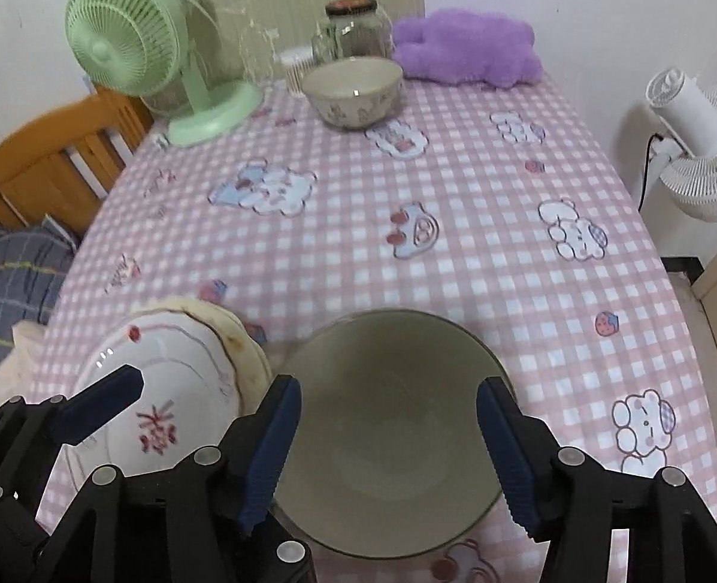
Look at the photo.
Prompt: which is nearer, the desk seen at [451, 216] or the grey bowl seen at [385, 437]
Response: It's the grey bowl.

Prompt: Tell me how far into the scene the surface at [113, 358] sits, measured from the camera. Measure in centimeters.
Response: The camera is 26.1 cm from the surface at [113, 358].

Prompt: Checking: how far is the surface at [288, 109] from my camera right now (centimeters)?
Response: It's roughly 50.3 cm from the lens.

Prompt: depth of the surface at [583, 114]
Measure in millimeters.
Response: Approximately 586 mm.

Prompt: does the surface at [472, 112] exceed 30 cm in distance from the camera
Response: yes

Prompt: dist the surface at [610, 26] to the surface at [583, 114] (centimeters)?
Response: Best guess: 20.9 cm.

